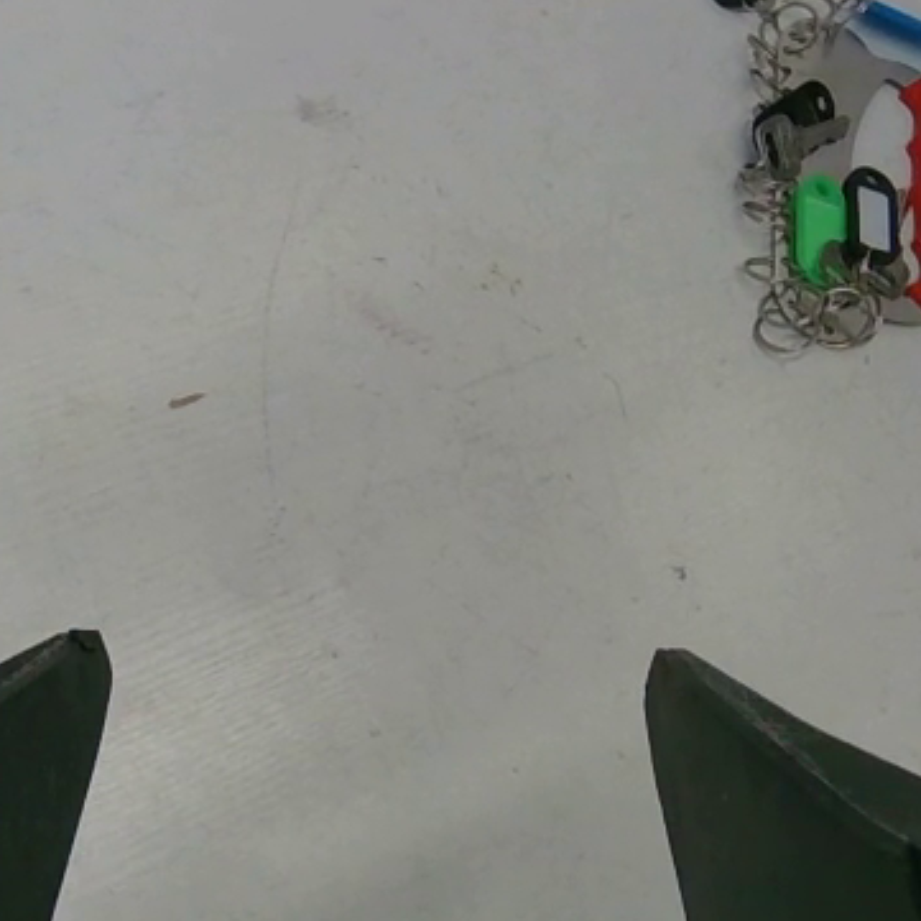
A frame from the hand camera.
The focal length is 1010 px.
From the camera's view, to sweep the green-capped key near (820,220) away from the gripper, do you sweep to the left? no
Suppose the picture is shown in a mirror. Does the blue-capped key near (909,31) then appear on the left? yes
If the camera were rotated 180 degrees about its viewing axis, would the green-capped key near (820,220) appear to the right of the gripper? no
If I draw an arrow from the blue-capped key near (909,31) to the gripper, does it point left or right? left
Working up from the photo's lower edge, would the blue-capped key near (909,31) be met later than the green-capped key near (820,220)? yes
